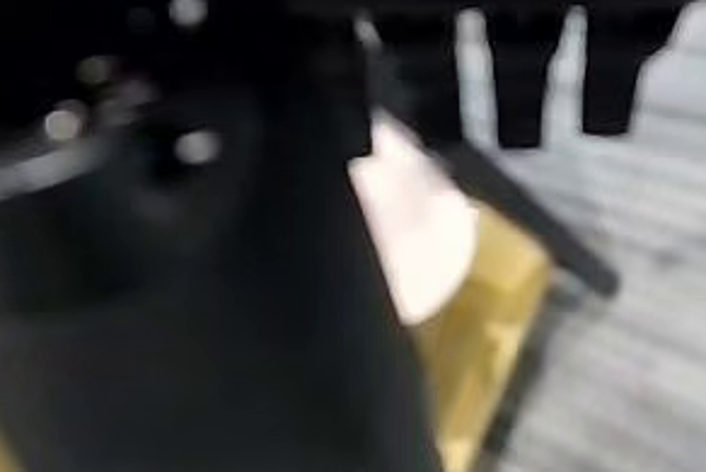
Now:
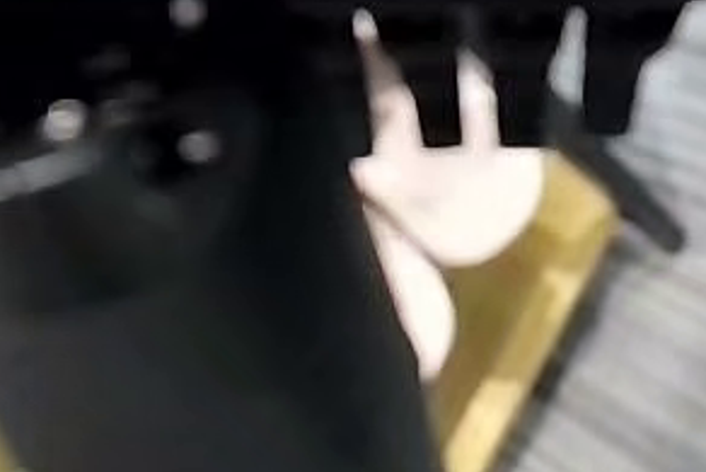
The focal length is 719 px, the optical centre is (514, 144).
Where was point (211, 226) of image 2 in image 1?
on the gripper
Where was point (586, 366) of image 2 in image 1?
[535, 416]
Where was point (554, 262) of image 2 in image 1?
[495, 314]
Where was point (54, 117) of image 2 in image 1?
on the gripper
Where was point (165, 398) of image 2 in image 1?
on the gripper
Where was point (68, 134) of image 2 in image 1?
on the gripper
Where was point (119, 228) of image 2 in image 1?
on the gripper
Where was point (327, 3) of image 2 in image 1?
on the gripper
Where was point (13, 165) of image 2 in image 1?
on the gripper
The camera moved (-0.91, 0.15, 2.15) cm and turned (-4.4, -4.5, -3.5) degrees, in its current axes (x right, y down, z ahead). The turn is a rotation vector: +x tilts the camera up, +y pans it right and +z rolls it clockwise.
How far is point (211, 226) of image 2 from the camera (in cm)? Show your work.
Same point in image 1: it moves with the camera, so can't triangulate
Estimated depth ≈ 7.0 cm
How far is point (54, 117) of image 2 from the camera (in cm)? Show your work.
Same point in image 1: it moves with the camera, so can't triangulate
Estimated depth ≈ 6.4 cm
